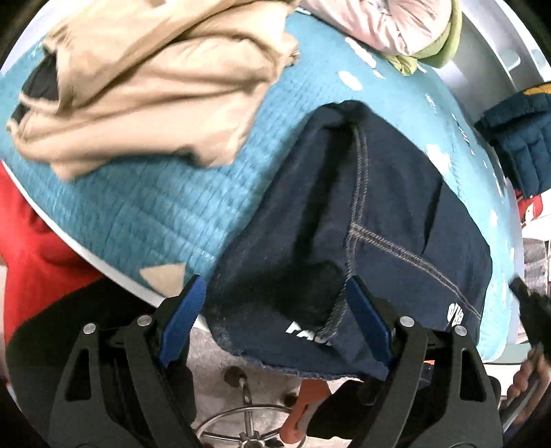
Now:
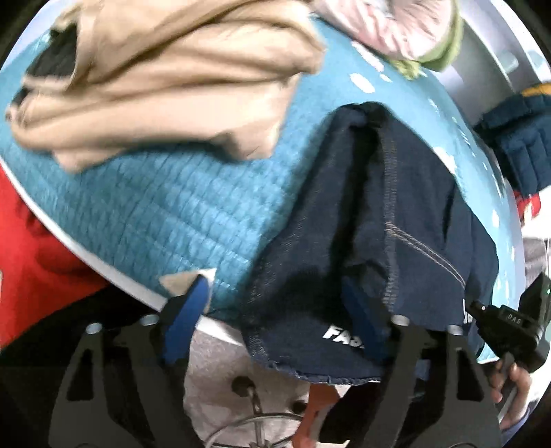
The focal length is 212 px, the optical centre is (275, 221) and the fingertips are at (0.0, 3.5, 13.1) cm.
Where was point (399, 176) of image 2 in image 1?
[372, 176]
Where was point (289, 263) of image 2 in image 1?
[249, 261]
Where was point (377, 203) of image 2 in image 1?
[343, 204]
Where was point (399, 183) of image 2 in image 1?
[371, 183]
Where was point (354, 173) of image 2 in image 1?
[325, 174]
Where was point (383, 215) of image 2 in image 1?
[349, 215]
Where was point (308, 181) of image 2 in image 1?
[274, 183]
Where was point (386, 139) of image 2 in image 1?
[360, 138]
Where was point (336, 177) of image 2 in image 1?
[304, 178]
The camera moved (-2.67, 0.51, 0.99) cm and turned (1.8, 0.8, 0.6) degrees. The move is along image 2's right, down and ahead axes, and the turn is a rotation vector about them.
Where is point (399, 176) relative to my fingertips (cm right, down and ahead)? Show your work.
Match in image 1: (372, 176)
Lens distortion: too large to triangulate
Depth by eye ≈ 15.4 cm
Right of the camera ≈ 10.5 cm
Down from the camera ≈ -3.8 cm
Offset = (right, down, depth) - fingertips = (10.5, -3.8, 15.4) - (0.0, 3.5, 13.1) = (10.5, -7.3, 2.3) cm
Between the fingers? no
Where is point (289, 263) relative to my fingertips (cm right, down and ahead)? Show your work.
Match in image 1: (249, 261)
Lens distortion: small
Corrected for the turn = (249, 261) rotated by (-1.8, -0.8, -0.6) degrees = (246, 268)
Parallax in x = 246 - 289 = -43 px
Pixels from centre = 246 - 275 = -29 px
Depth = (focal length × move right - pixels from centre × move ahead) / parallax = (212 × (-2.67) - (-29) × 0.99) / (-43) = (-566.04 - (-28.71)) / (-43) = -537.33 / (-43) = 12.5 cm
Right of the camera = (x - centre x) × depth / focal length = (289 - 275) × 12.5 / 212 = 0.8 cm
Down from the camera = (y - centre y) × depth / focal length = (263 - 221) × 12.5 / 212 = 2.5 cm
Offset = (right, down, depth) - fingertips = (0.8, 2.5, 12.5) - (0.0, 3.5, 13.1) = (0.8, -1.0, -0.6) cm
Between the fingers? maybe
